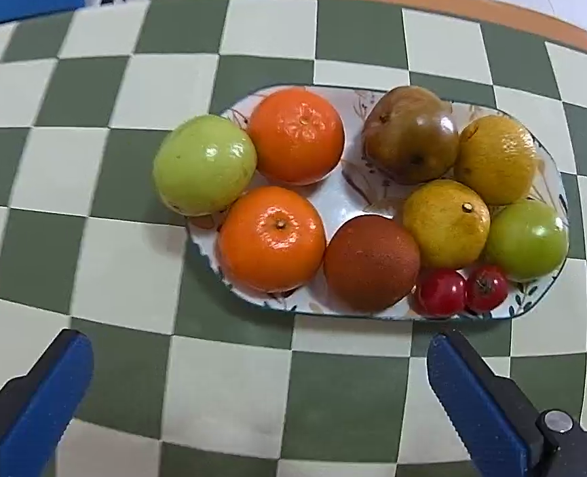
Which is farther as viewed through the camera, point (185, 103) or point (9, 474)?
point (185, 103)

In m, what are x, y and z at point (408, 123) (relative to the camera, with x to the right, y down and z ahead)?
(0.068, -0.066, 0.229)

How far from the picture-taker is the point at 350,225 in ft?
0.751

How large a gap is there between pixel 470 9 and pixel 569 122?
14.5 cm

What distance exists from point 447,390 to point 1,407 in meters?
0.111

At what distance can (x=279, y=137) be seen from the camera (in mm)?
239

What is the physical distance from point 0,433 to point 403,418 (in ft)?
0.809

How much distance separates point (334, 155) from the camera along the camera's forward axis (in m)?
0.254

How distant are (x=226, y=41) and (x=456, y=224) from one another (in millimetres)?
237

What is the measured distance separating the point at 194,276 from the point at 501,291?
0.650 ft

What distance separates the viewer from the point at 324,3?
1.090 ft

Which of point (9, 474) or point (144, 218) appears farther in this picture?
point (144, 218)

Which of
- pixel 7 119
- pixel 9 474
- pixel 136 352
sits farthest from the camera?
pixel 7 119

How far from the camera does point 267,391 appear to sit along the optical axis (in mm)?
257

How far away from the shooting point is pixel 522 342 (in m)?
0.267

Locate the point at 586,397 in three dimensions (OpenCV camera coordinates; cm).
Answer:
(23.7, 13.1, 25.5)

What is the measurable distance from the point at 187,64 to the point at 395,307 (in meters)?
0.246

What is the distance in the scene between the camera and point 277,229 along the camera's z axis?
22.4cm

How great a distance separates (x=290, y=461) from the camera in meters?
0.246

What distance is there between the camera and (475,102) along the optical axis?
0.312 m

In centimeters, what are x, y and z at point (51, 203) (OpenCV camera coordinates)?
(-18.7, -2.5, 28.2)

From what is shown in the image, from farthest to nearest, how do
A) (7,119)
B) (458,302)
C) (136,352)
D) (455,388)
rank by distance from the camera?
(7,119), (136,352), (458,302), (455,388)
